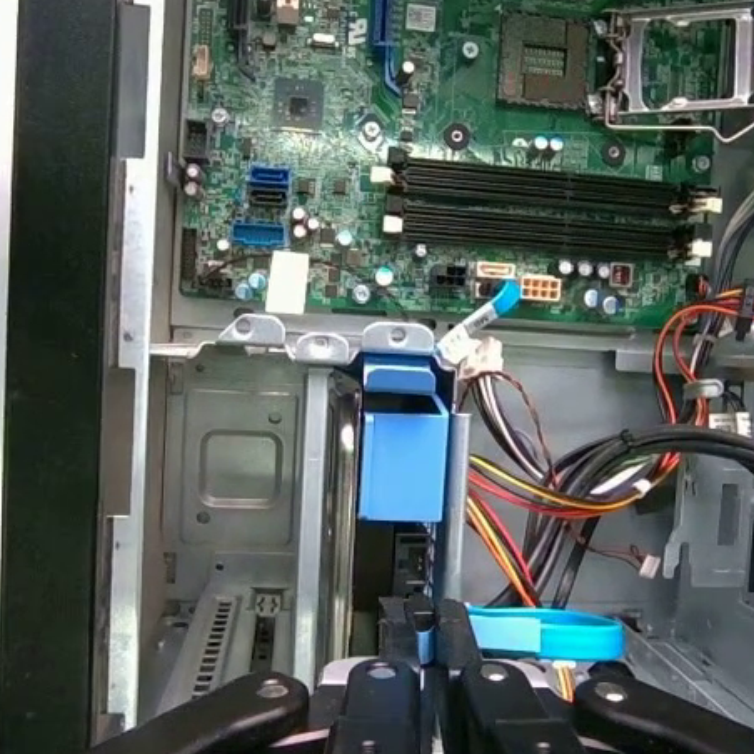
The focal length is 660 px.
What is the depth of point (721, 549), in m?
0.277
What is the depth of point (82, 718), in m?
0.137
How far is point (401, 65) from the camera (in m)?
0.292
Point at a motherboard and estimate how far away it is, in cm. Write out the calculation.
Location: (392, 124)
Edge pixels: (184, 124), (713, 148)
Size in the image = sqrt((713 - 184)**2 + (148 - 124)**2) = 530 px
Actual size ~ 24.4 cm
Depth = focal length * actual size / size in the image = 660 * 24.4 / 530 = 30.4 cm
